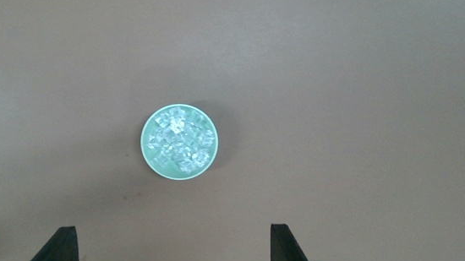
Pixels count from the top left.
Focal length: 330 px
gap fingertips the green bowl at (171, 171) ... 43 cm
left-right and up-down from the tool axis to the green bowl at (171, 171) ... 3 cm left, 10 cm down
